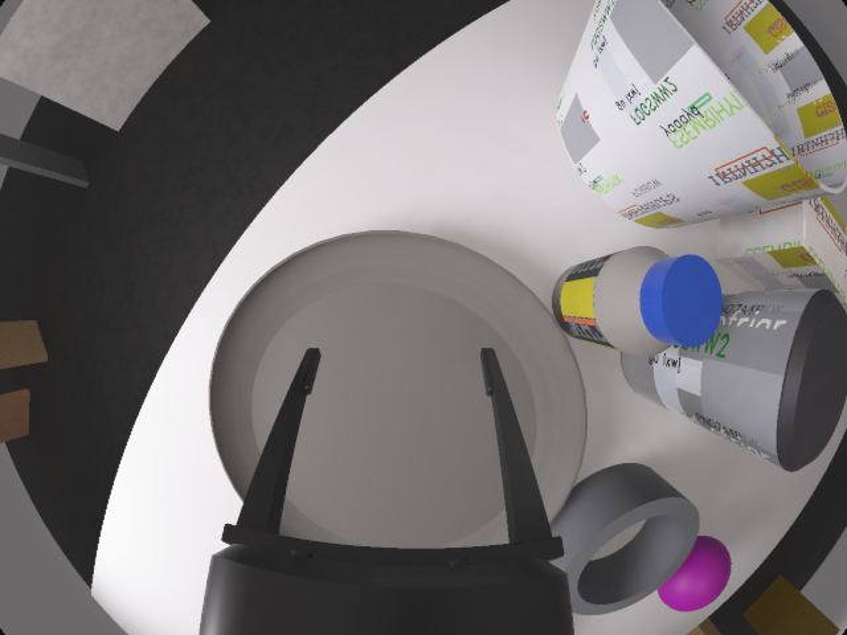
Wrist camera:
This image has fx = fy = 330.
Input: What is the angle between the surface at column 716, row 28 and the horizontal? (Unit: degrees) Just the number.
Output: 87
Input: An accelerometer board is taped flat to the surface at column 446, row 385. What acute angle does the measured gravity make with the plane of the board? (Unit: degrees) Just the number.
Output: 90
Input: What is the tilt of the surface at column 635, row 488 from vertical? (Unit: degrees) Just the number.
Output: 0
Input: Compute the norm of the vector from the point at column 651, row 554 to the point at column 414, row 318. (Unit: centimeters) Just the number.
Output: 23.5
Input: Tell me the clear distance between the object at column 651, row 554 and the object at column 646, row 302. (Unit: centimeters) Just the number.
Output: 8.7
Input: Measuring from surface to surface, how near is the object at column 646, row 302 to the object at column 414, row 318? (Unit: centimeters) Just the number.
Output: 0.4
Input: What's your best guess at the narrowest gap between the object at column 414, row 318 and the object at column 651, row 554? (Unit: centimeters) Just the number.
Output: 0.7
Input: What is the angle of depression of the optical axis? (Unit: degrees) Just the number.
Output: 85
